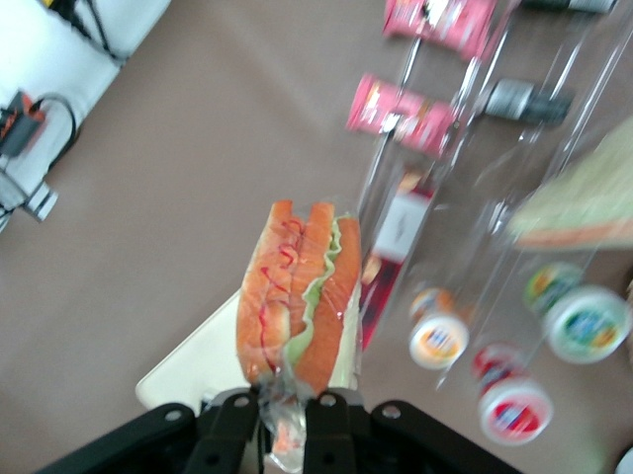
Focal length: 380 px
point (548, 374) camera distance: 57.6 cm
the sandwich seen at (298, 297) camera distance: 14.3 cm
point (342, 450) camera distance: 8.0 cm
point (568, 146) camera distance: 47.6 cm
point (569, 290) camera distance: 34.1 cm
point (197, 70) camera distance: 54.5 cm
